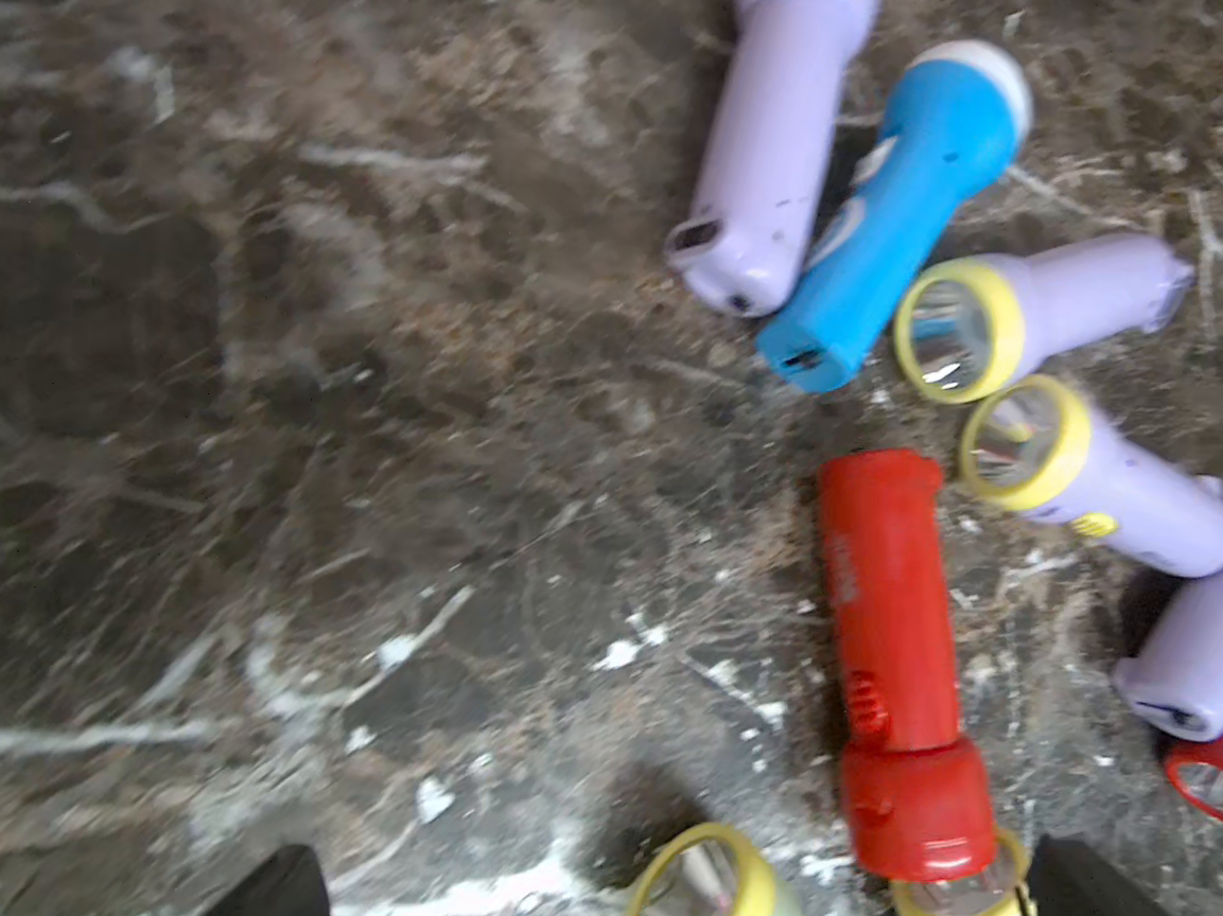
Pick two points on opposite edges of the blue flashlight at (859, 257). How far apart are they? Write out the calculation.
True span ≈ 12.2 cm
Edges: (779, 375), (1003, 50)
Span in the image = √((1003 − 779)² + (375 − 50)²) = 395 px
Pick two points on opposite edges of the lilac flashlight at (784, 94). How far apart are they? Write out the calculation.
True span ≈ 3.5 cm
Edges: (726, 79), (837, 109)
Span in the image = √((837 − 726)² + (109 − 79)²) = 115 px
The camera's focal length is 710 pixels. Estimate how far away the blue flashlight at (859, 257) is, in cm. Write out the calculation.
Distance from the camera = focal length × true span ÷ span in the image = 710 × 12.2 ÷ 395 = 21.9 cm
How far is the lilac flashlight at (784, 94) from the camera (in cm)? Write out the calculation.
Distance from the camera = focal length × true span ÷ span in the image = 710 × 3.5 ÷ 115 = 21.6 cm
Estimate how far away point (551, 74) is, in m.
0.221
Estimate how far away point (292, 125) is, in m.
0.191
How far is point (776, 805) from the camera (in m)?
0.233
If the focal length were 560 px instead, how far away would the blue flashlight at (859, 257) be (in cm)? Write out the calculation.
Distance from the camera = focal length × true span ÷ span in the image = 560 × 12.2 ÷ 395 = 17.3 cm
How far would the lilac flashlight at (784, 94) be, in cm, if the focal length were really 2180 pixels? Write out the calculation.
Distance from the camera = focal length × true span ÷ span in the image = 2180 × 3.5 ÷ 115 = 66.3 cm
